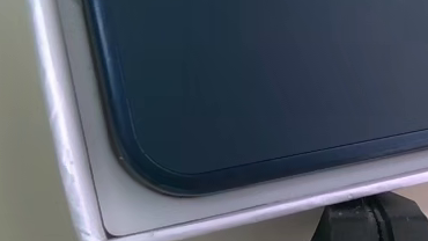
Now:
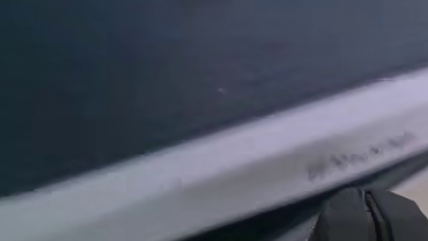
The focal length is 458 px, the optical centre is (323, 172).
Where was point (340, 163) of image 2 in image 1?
moved
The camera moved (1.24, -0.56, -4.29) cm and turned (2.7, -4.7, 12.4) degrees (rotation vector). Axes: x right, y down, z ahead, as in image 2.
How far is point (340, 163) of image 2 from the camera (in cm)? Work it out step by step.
Match in image 1: it moved, so can't triangulate
Estimated depth ≈ 11.5 cm
